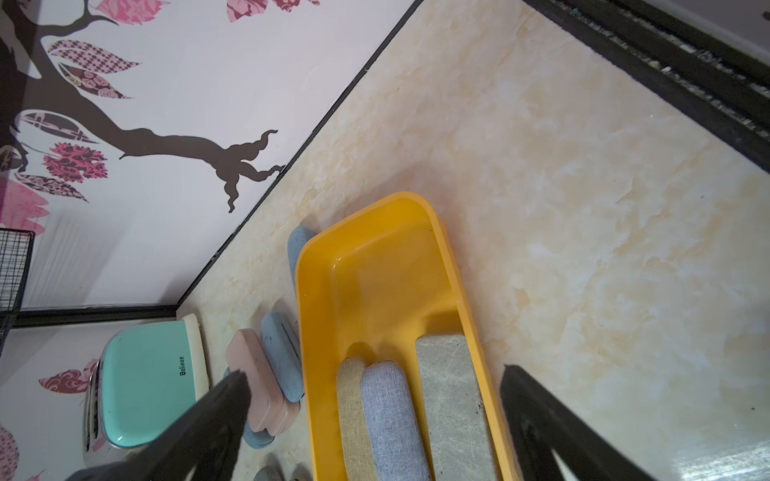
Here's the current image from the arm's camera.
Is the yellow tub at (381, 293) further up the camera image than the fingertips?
yes

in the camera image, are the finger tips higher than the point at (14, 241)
no

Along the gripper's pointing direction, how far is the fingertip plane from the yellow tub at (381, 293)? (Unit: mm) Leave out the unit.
270

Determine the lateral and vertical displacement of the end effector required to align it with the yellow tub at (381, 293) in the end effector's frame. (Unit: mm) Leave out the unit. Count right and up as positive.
4, -172

